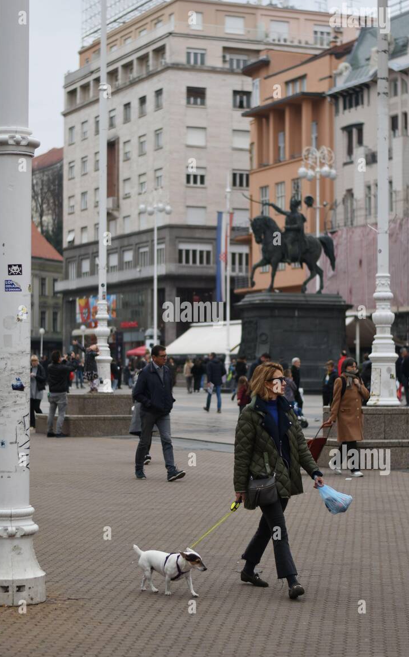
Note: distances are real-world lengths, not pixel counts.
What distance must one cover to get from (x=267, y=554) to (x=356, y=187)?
57.6 meters

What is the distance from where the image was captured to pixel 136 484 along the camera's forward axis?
1577 centimetres

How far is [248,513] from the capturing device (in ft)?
42.9

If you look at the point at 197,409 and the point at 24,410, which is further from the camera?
the point at 197,409

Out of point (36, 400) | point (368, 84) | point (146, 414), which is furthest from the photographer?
point (368, 84)

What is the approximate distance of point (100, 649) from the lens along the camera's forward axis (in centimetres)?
683

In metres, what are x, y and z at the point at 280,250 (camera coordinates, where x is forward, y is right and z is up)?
(42.33, 2.65, 2.71)

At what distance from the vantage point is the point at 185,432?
86.4ft

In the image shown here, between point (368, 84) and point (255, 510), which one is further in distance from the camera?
point (368, 84)

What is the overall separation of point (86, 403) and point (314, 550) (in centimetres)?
1503

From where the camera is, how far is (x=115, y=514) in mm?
12740

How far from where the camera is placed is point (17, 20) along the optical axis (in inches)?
316

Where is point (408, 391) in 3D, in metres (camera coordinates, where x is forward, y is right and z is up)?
(34.29, 5.77, -1.78)

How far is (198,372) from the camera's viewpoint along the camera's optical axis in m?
55.6

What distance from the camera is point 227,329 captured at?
63704 mm

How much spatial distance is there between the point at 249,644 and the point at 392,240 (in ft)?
179

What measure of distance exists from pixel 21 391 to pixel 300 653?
2593 mm

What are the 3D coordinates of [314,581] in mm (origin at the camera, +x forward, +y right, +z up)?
(9086, 828, -1900)

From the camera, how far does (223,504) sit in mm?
13642

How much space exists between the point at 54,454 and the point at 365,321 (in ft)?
130

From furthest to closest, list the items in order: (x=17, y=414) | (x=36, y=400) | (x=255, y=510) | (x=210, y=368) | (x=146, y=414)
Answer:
(x=210, y=368)
(x=36, y=400)
(x=146, y=414)
(x=255, y=510)
(x=17, y=414)

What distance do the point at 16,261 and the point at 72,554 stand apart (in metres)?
3.21

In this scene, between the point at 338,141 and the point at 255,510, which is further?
the point at 338,141
